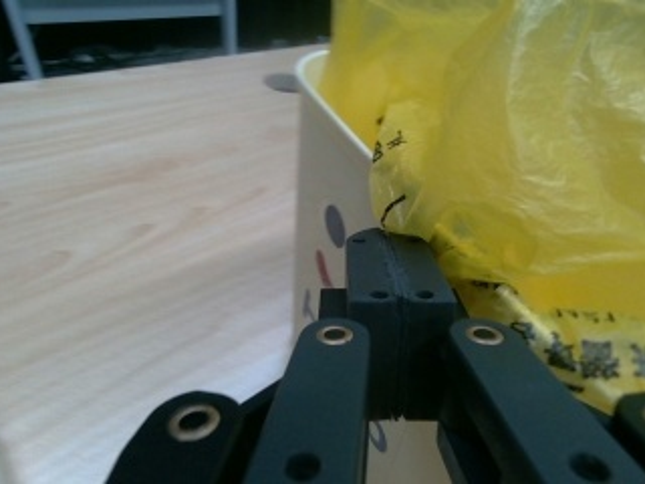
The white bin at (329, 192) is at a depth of 17 cm.
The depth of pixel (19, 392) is 20 cm.
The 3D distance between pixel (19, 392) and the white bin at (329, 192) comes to 17 cm.
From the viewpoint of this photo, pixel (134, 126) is 37 cm away.
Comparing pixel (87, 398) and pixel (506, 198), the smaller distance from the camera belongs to pixel (506, 198).
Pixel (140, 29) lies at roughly 191 cm from the camera.
